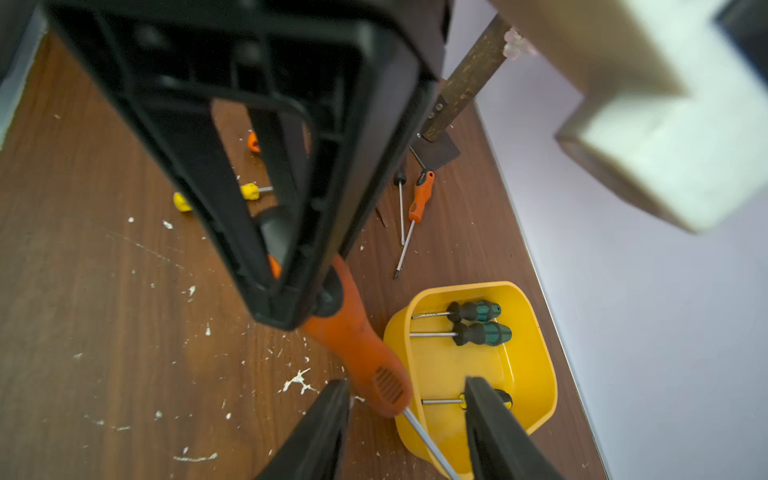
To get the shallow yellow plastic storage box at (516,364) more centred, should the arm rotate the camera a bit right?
Yes
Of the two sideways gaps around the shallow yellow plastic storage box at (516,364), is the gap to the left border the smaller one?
No
